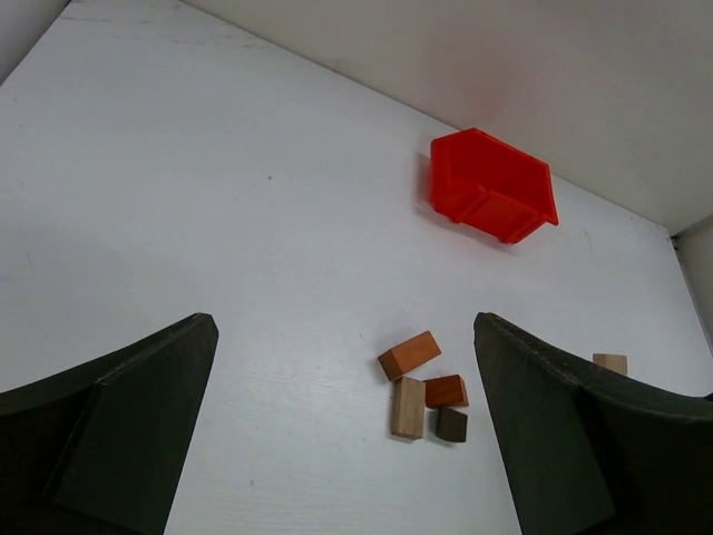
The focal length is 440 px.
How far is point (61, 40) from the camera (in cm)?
48.9
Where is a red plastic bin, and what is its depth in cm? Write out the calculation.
Location: (484, 203)
Edge pixels: (431, 158), (559, 222)
Apparent size = √((559 - 431)² + (222 - 158)²) = 143 px
Real size ≈ 20.1 cm
Depth = focal length · real size / apparent size = 440 · 20.1 / 143 = 61.8 cm
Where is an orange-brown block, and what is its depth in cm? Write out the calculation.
Location: (414, 351)
Edge pixels: (383, 369), (435, 340)
Apparent size = √((435 - 383)² + (369 - 340)²) = 60 px
Real size ≈ 6.5 cm
Depth = focal length · real size / apparent size = 440 · 6.5 / 60 = 47.7 cm
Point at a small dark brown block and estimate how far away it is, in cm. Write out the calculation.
Location: (451, 428)
Edge pixels: (450, 440), (454, 411)
Apparent size = √((454 - 450)² + (440 - 411)²) = 29 px
Real size ≈ 3.1 cm
Depth = focal length · real size / apparent size = 440 · 3.1 / 29 = 47.0 cm
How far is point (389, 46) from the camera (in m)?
0.63
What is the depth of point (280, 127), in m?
0.57
